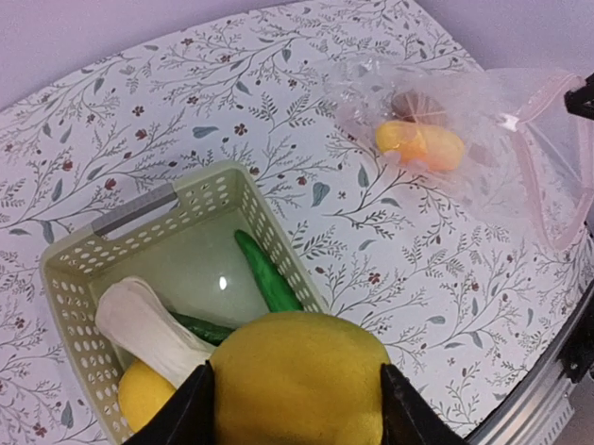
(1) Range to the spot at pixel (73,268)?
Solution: 25.4 cm.
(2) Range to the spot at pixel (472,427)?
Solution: 30.1 cm.
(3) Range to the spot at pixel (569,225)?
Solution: 23.0 cm.
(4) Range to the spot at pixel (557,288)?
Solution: 38.2 cm.
